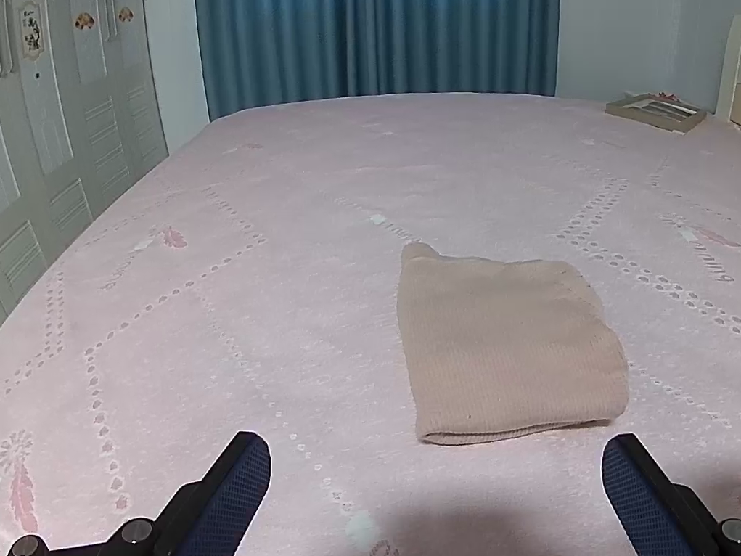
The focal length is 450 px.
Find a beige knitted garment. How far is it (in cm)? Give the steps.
Location: (505, 348)
Endpoints: (402, 349), (604, 320)
Span in pixels = sqrt((604 - 402)^2 + (349 - 320)^2) = 204 px
True span ≈ 19.4 cm
Depth = focal length * true span / span in pixels = 450 * 19.4 / 204 = 42.8 cm
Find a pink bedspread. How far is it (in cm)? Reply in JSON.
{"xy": [226, 282], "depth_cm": 59.5}
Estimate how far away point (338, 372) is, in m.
0.46
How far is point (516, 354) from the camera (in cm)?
38.9
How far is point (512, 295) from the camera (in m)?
0.46
